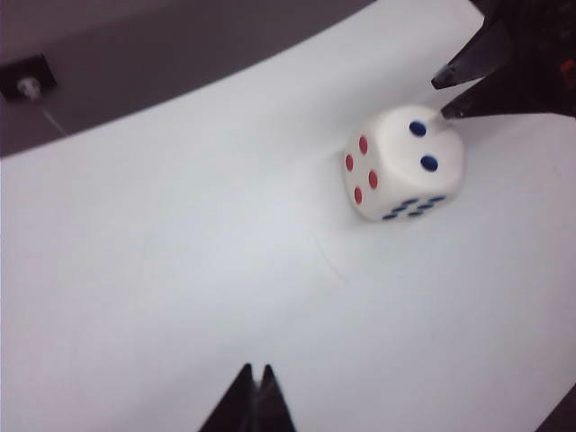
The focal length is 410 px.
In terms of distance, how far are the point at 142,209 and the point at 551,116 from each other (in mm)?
484

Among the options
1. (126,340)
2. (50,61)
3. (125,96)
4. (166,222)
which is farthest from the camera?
(125,96)

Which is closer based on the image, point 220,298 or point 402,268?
point 220,298

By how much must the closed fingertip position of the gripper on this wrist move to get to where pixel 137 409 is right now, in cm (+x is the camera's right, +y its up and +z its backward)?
(-10.7, -10.3, -20.7)

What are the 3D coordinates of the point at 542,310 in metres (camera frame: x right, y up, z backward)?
(0.242, -0.092, -0.403)

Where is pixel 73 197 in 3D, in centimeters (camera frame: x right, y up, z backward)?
(-18.8, 1.7, -34.8)

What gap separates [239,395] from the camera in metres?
0.08

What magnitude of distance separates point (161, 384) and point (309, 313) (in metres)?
0.13

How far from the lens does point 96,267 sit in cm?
33.2

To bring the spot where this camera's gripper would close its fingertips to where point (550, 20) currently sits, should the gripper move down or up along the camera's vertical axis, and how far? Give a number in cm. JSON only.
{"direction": "up", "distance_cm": 16.3}

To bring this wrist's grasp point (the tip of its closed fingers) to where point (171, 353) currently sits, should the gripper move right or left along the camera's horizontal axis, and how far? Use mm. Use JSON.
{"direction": "left", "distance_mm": 88}

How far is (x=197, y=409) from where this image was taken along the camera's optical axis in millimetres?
310

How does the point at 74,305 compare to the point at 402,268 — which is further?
the point at 402,268

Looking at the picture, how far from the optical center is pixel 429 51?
499 mm

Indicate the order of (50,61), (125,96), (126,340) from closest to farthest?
(126,340), (50,61), (125,96)

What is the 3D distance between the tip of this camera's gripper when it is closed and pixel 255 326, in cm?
25.3

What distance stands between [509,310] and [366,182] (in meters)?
0.19

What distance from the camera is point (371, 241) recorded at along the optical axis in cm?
39.1

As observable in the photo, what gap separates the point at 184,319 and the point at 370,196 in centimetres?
18.4

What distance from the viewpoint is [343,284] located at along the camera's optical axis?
37.0 centimetres

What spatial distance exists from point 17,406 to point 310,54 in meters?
0.42

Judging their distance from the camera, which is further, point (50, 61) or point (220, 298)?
point (50, 61)

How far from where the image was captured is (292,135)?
41.7cm

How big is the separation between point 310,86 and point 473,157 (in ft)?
0.65

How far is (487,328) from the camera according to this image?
0.38 m

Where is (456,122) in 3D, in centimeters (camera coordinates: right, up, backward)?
(18.4, 10.8, -46.8)

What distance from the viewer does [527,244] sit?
0.43 meters
